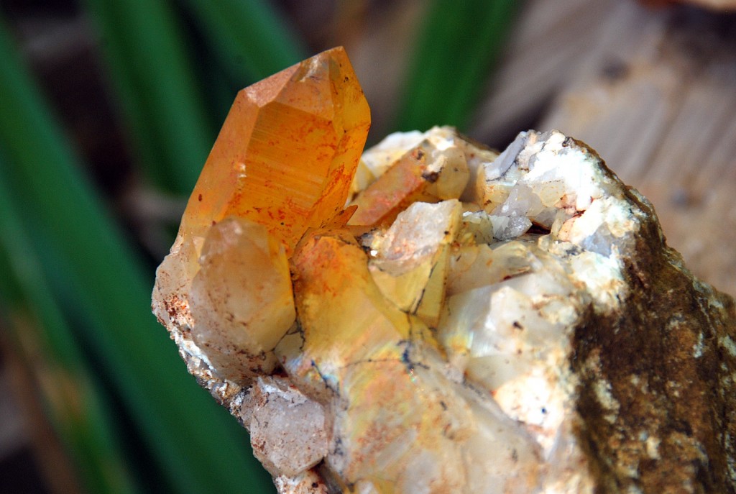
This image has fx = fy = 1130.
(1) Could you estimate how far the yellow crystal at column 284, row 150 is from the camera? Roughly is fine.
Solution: About 15 centimeters.
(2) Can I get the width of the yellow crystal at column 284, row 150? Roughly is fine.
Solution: About 2 centimeters.
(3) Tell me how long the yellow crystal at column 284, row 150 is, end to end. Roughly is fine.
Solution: About 3 centimeters.
